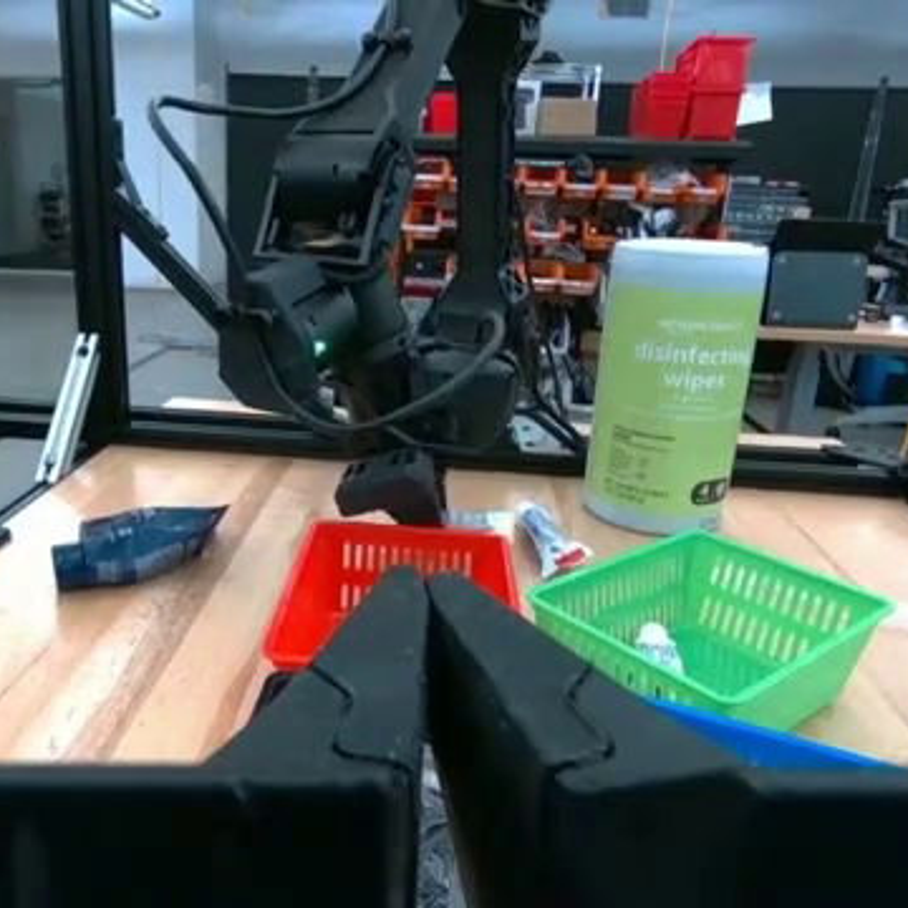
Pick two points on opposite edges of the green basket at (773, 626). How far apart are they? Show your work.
Real size ~ 14.0 cm
Edges: (567, 575), (847, 675)
Size in the image = sqrt((847 - 567)**2 + (675 - 575)**2) = 297 px
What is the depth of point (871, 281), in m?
2.677
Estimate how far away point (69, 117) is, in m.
0.726
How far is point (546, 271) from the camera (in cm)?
231.6
